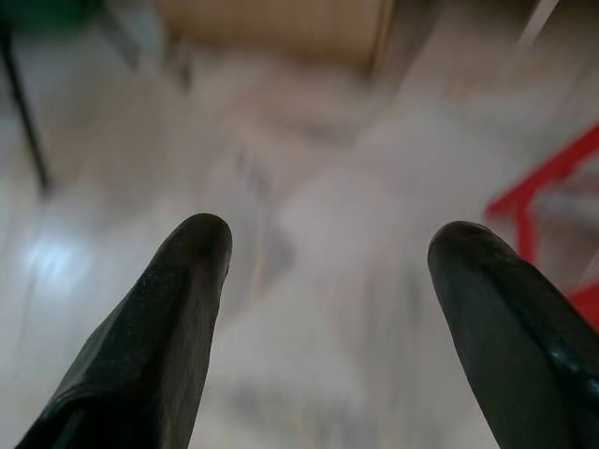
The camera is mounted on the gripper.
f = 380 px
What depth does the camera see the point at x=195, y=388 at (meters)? About 0.075 meters.
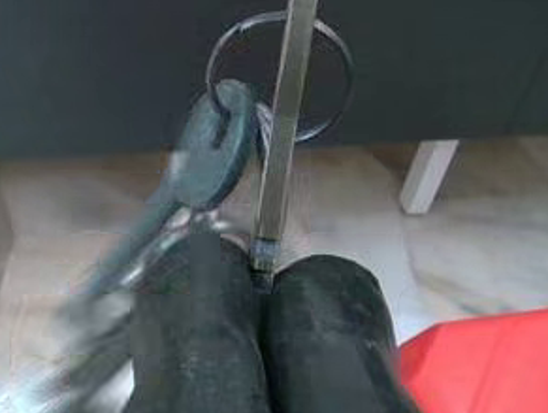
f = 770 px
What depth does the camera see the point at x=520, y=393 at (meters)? About 0.444 meters.
